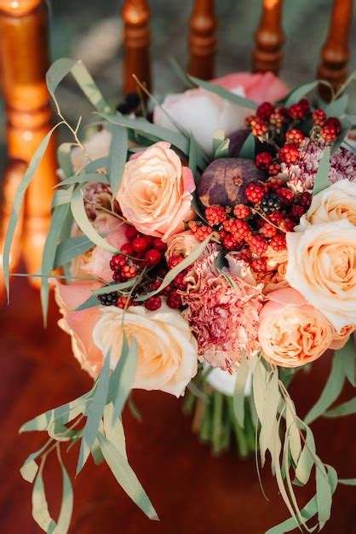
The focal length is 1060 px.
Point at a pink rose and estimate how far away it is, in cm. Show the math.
Position in the image: (157, 192)
Opposite edges: (155, 143), (163, 240)
Size in the image = √((163 - 155)² + (240 - 143)²) = 97 px
Physical size ≈ 6.2 cm
Distance from the camera = focal length × physical size / size in the image = 1060 × 6.2 / 97 = 67.8 cm
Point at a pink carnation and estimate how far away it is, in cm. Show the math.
Position in the image: (222, 314)
Opposite edges: (207, 256), (235, 369)
Size in the image = √((235 - 207)² + (369 - 256)²) = 116 px
Physical size ≈ 7.3 cm
Distance from the camera = focal length × physical size / size in the image = 1060 × 7.3 / 116 = 66.7 cm
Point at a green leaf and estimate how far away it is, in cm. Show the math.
Position in the image: (94, 414)
Opposite edges: (77, 474), (109, 351)
Size in the image = √((109 - 77)² + (474 - 351)²) = 127 px
Physical size ≈ 7.8 cm
Distance from the camera = focal length × physical size / size in the image = 1060 × 7.8 / 127 = 65.1 cm
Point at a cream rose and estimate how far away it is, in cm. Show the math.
Position in the image: (152, 345)
Opposite edges: (101, 312), (195, 374)
Size in the image = √((195 - 101)² + (374 - 312)²) = 113 px
Physical size ≈ 7.1 cm
Distance from the camera = focal length × physical size / size in the image = 1060 × 7.1 / 113 = 66.6 cm
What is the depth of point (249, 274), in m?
0.676
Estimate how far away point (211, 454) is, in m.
0.840
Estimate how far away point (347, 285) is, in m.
0.649
